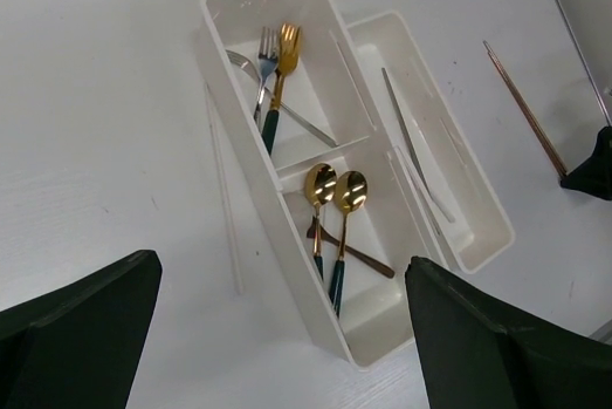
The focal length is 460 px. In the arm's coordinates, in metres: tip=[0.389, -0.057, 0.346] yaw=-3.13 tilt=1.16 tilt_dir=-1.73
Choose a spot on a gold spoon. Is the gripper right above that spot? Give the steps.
Gold spoon: pixel (351, 190)
Spot straight below the gripper: (169, 304)
Offset right in the image ≈ 0.180 m
Offset up in the image ≈ 0.125 m
Image right, in the arm's axes = (cos(yaw), sin(yaw)) = (cos(-3.13), sin(-3.13)) = (-1.000, -0.012)
Image up, in the arm's axes = (-sin(yaw), cos(yaw)) = (0.012, -1.000)
Move = offset right · image right + offset up · image up = 0.180 · (-1.000, -0.012) + 0.125 · (0.012, -1.000) = (-0.178, -0.127) m
New position = tip + move = (0.389, -0.057) + (-0.178, -0.127) = (0.211, -0.184) m
Distance to move = √((-0.178)² + (-0.127)²) = 0.219 m
Lined up (within 0.02 m)? 0.219 ≥ 0.02, so no
